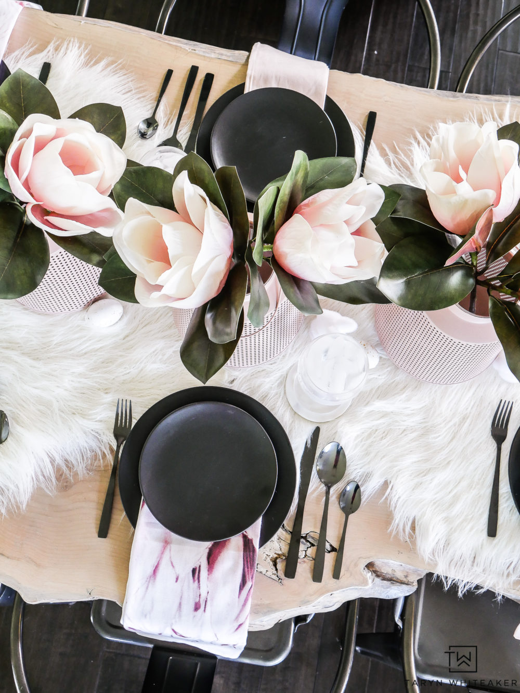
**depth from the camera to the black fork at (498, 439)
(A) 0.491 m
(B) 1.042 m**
B

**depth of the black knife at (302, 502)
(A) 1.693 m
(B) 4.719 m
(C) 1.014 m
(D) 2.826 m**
C

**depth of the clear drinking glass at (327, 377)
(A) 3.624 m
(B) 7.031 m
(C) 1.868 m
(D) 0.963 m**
D

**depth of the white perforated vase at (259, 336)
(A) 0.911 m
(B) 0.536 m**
A

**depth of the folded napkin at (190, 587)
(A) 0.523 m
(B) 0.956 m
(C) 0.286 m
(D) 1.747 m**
B

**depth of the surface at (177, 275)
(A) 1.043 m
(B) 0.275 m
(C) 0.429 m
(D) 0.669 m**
D

